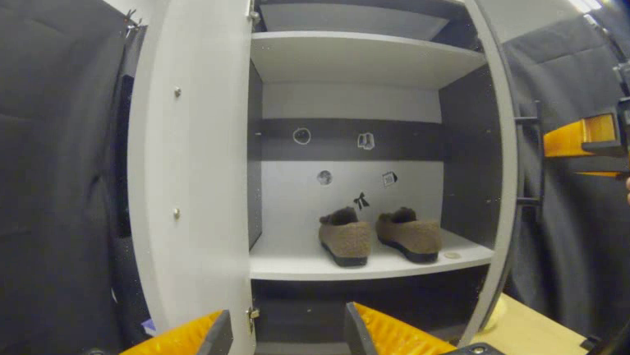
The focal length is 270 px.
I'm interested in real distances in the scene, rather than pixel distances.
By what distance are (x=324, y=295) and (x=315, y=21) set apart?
87.2cm

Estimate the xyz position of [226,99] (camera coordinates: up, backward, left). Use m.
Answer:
(0.130, -0.353, 0.127)

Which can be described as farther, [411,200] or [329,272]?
[411,200]

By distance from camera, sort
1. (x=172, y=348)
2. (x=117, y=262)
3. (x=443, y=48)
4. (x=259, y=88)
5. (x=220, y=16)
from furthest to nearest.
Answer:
1. (x=117, y=262)
2. (x=259, y=88)
3. (x=443, y=48)
4. (x=220, y=16)
5. (x=172, y=348)

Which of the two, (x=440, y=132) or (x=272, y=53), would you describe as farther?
(x=440, y=132)

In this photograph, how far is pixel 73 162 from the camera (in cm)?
88.8

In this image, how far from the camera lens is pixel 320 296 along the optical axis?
0.621 metres

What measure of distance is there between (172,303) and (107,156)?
1.436 meters

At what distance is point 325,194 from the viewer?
807 mm

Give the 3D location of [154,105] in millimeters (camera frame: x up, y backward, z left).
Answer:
(64, -168, 123)

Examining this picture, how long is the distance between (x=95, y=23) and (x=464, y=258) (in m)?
2.163

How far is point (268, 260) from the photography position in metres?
0.564

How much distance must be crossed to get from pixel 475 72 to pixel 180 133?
0.773 m

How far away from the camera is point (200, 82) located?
0.835 ft

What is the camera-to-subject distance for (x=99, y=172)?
1077 millimetres

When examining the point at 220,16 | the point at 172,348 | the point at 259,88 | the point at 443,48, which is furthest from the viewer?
the point at 259,88

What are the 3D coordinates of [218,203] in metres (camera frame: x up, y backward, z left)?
(-0.039, -0.327, 0.127)

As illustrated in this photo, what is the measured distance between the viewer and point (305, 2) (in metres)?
0.551

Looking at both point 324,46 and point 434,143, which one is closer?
point 324,46

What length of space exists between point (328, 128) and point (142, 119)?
0.667m

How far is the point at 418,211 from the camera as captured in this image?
2.726 ft

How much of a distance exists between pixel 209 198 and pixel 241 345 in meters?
0.338

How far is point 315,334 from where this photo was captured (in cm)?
53.3
